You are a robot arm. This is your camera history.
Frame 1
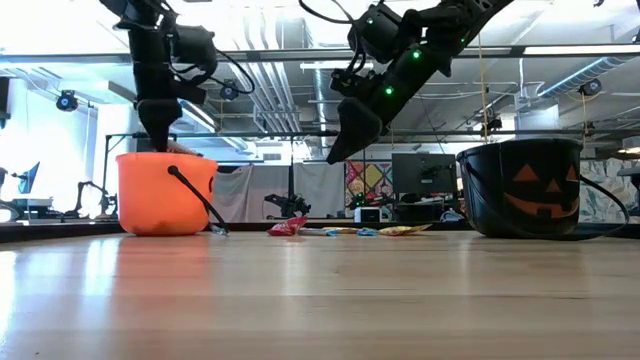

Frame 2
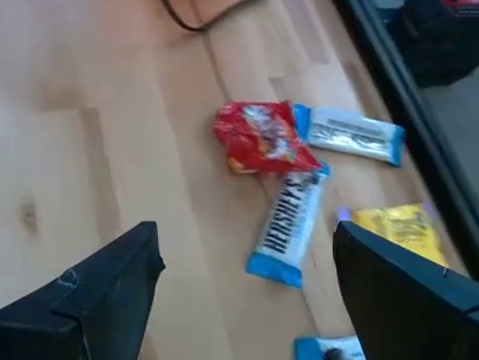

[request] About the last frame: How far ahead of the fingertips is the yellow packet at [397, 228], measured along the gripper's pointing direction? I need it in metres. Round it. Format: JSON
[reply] {"result_m": 0.14}
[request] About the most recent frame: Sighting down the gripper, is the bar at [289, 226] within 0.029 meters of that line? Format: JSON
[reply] {"result": false}
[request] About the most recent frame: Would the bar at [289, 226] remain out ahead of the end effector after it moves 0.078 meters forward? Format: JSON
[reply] {"result": true}
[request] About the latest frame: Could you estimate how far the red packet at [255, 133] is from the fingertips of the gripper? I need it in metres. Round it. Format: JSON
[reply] {"result_m": 0.15}
